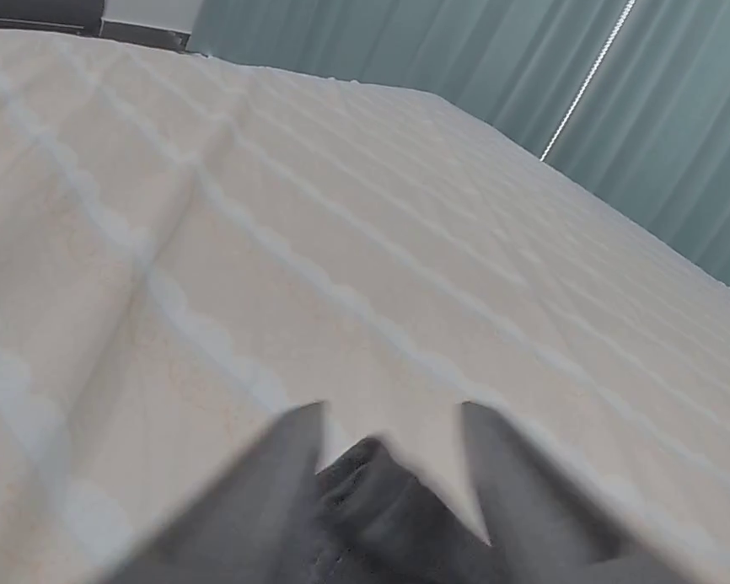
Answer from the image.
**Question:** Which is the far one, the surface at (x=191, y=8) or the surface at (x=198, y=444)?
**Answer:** The surface at (x=191, y=8) is farther.

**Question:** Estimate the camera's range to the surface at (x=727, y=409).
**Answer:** About 33.5 centimeters from the camera.

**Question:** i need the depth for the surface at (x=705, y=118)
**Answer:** 97.9 centimeters, roughly.

